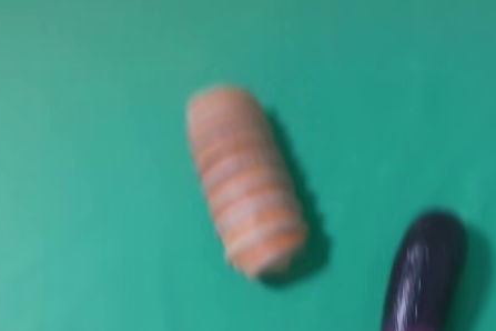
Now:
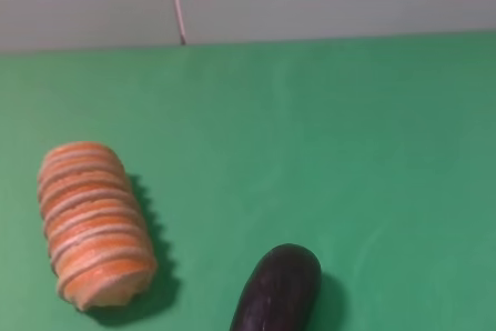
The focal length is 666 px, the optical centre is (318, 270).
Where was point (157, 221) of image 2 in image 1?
[300, 167]
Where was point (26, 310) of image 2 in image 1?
[198, 272]
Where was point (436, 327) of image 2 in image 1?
out of view
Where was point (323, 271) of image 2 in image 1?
[470, 221]
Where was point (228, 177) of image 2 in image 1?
[366, 104]
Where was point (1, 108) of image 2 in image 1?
[132, 28]
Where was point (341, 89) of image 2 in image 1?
out of view
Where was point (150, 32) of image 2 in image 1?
out of view
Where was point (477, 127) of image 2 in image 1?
out of view
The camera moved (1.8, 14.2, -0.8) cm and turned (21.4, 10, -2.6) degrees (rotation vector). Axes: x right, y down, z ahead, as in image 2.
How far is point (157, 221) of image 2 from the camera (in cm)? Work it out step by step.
In image 1: (300, 167)
Lens distortion: small
Without the rotation = (300, 167) rotated by (-21.4, -10, 2.6) degrees = (179, 416)
Shift in y = 416 − 221 = 195 px
Pixels from centre = 416 − 270 = 146 px
Depth = (focal length × move down − pixels from centre × move ahead) / shift = (666 × 14.2 − 146 × (-0.8)) / 195 = (9457.2 − (-116.8)) / 195 = 9574 / 195 = 49.1 cm
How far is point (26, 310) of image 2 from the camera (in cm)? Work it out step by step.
In image 1: (198, 272)
Lens distortion: small
Without the rotation = (198, 272) rotated by (-21.4, -10, 2.6) degrees = (51, 532)
Shift in y = 532 − 310 = 222 px
Pixels from centre = 532 − 270 = 262 px
Depth = (focal length × move down − pixels from centre × move ahead) / shift = (666 × 14.2 − 262 × (-0.8)) / 222 = (9457.2 − (-209.6)) / 222 = 9666.8 / 222 = 43.5 cm
